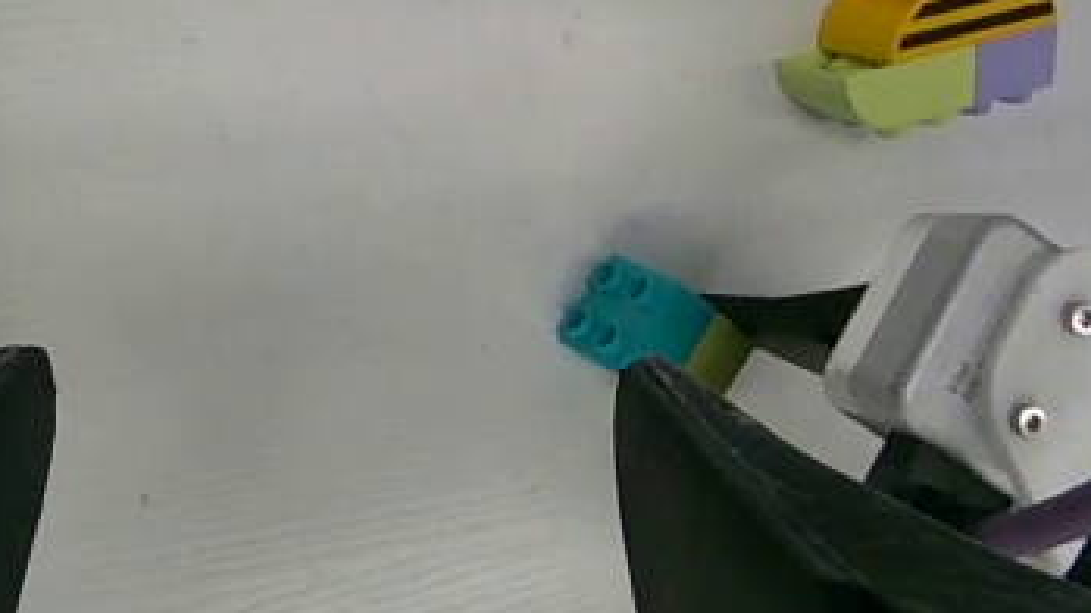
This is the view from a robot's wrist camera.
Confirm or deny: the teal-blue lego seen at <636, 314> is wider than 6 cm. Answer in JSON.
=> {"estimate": false}
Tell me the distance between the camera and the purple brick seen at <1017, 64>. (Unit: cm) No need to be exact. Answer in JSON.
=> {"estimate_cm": 36}
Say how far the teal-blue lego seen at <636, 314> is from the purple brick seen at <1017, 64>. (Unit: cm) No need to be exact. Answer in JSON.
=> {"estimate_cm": 14}
